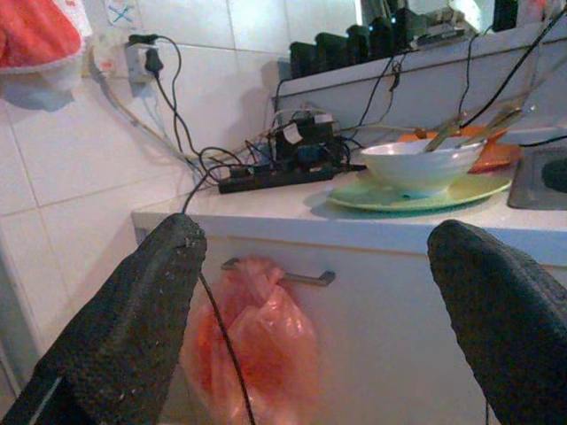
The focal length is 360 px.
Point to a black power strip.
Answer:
(283, 177)

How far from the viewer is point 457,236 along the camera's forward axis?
8.8cm

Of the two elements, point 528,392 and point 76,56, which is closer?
point 528,392

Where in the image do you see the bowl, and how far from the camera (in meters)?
(421,163), 0.431 meters

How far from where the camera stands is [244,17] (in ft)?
3.163

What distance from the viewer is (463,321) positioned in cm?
8.4

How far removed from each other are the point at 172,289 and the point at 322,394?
1.859 feet

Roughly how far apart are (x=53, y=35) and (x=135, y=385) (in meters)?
0.625

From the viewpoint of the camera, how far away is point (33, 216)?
58.1 centimetres

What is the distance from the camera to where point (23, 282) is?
576 millimetres

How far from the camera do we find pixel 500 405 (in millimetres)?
70

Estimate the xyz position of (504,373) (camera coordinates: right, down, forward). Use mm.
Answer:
(43, 31, 70)

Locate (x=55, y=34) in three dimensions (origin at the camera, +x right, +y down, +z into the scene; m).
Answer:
(-0.340, -0.262, 0.518)

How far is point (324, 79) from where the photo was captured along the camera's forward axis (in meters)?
0.955

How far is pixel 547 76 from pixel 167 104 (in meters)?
0.775

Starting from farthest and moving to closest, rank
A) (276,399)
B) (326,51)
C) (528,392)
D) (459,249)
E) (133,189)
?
(326,51)
(133,189)
(276,399)
(459,249)
(528,392)

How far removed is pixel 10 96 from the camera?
549mm

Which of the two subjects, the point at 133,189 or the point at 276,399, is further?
the point at 133,189

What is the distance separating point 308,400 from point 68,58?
0.631 m
